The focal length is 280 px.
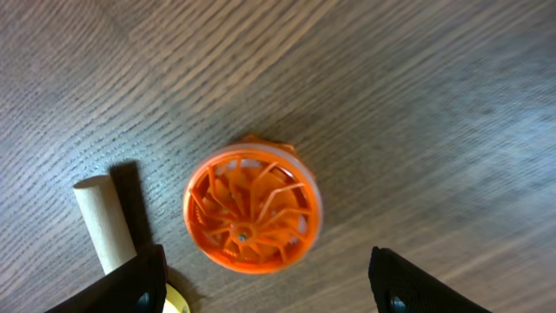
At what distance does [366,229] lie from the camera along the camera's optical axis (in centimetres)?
12.5

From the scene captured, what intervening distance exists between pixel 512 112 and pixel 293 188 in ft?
0.293

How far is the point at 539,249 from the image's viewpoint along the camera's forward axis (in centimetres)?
12.0

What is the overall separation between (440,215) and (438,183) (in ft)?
0.049

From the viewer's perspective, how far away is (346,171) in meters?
0.119

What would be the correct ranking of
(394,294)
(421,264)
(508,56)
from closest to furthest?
(394,294) < (508,56) < (421,264)

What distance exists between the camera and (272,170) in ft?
0.324

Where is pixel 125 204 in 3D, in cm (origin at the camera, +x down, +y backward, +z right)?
(2.3, -13.3, -7.1)

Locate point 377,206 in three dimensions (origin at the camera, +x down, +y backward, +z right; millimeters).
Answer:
(22, -122, 44)

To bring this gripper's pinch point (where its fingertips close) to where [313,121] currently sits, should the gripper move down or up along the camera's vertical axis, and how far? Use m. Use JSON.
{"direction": "up", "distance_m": 0.049}

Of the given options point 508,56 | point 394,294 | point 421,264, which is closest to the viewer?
point 394,294

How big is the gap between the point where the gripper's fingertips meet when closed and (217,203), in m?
0.028

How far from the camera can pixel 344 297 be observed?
136mm

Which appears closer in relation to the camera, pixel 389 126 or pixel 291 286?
pixel 389 126

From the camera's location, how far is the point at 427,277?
6.9 cm

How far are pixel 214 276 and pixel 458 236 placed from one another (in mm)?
115

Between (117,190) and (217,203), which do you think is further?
(117,190)

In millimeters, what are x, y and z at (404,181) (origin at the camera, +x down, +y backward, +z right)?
(11, -118, 54)

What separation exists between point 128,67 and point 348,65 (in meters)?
0.090

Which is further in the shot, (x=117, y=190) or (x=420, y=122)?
(x=117, y=190)

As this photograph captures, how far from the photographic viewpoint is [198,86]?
0.115 metres

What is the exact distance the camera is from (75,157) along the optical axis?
0.425 feet

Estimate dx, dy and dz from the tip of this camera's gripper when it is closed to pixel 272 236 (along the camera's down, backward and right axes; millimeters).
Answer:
(-6, -7, -1)

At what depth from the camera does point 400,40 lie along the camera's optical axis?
0.340ft

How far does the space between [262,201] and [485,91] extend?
9.3 centimetres

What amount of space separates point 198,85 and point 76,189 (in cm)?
6.5

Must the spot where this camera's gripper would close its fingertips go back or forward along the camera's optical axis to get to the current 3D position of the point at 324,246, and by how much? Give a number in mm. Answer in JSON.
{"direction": "forward", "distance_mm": 35}
